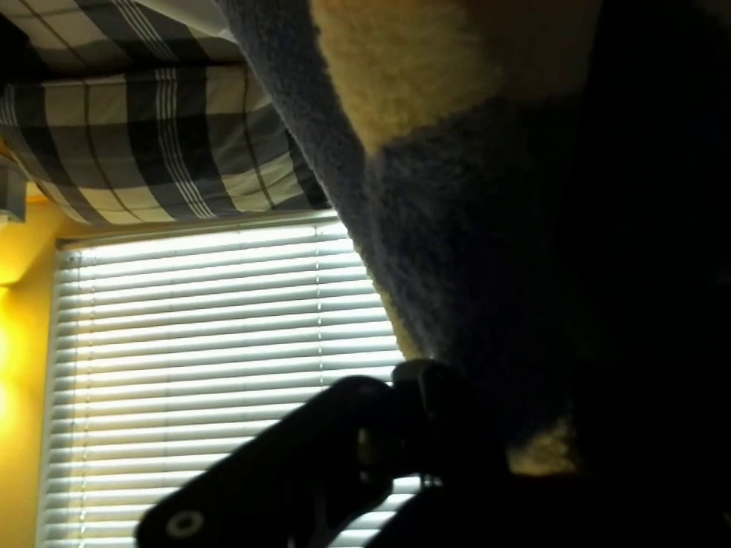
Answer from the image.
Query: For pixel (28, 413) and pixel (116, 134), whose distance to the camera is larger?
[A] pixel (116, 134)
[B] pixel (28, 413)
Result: [B] pixel (28, 413)
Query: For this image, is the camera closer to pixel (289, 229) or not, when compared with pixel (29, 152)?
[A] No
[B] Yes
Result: [A] No
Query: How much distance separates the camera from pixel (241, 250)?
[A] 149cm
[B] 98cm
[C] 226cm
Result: [A] 149cm
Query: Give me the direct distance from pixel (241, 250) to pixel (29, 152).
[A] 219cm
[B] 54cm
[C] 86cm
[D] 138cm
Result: [B] 54cm
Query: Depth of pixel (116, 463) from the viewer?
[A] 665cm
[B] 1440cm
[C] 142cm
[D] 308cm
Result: [C] 142cm
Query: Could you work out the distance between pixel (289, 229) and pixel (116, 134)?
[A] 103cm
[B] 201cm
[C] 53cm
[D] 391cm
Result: [C] 53cm
